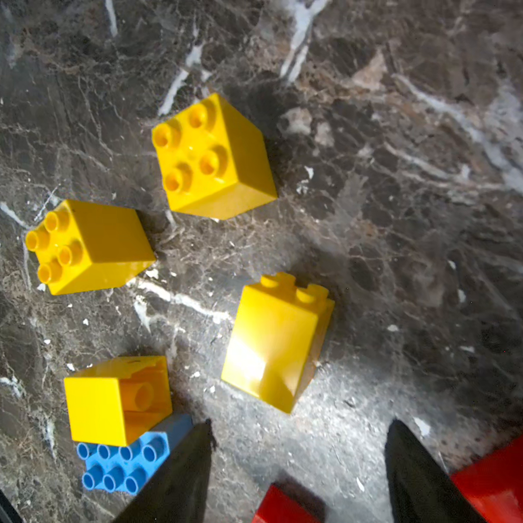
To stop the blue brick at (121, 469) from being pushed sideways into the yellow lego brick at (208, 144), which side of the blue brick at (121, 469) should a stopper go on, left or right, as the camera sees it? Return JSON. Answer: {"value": "right"}
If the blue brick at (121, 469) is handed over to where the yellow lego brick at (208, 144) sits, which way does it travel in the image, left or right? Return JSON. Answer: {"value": "right"}
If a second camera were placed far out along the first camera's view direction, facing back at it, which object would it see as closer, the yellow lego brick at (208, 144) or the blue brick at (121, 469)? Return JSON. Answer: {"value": "the blue brick"}
